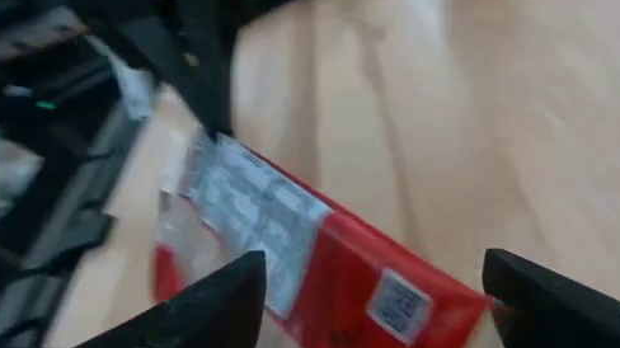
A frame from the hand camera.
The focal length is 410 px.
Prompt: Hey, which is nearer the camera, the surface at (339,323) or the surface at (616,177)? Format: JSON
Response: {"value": "surface at (339,323)"}

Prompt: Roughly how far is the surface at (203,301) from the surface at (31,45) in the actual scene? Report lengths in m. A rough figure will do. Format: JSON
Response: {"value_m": 0.18}

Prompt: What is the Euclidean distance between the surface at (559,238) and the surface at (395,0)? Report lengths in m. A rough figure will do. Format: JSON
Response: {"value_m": 0.26}

